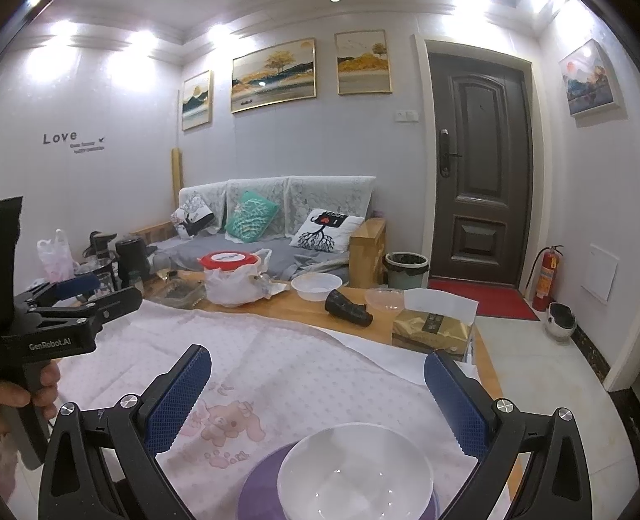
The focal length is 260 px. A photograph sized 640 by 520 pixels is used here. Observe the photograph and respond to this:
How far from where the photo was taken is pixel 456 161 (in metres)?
1.703

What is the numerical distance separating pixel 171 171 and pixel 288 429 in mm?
2641

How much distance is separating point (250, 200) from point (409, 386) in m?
1.786

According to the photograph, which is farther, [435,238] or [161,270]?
[435,238]

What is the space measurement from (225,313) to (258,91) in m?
1.977

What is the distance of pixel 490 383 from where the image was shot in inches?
13.47

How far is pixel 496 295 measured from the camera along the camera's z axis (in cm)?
167.0

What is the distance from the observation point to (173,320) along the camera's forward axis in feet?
1.848

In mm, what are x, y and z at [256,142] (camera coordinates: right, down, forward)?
(-522, -993, 1942)

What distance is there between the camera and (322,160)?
6.017 ft

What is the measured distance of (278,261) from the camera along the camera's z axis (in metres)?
1.363

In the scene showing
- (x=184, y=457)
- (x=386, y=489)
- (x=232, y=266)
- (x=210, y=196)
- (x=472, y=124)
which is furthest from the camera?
(x=210, y=196)

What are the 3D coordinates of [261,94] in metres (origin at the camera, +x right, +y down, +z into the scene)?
(-0.479, -1.393, 1.783)

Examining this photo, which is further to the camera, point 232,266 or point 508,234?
point 508,234

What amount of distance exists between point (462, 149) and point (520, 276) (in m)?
1.176

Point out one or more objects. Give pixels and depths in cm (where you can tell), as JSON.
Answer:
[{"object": "purple plate", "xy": [258, 502]}, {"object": "pink cartoon tablecloth", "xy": [275, 359], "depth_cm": 45.1}]

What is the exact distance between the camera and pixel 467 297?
5.513 ft

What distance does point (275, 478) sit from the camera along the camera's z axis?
0.671ft
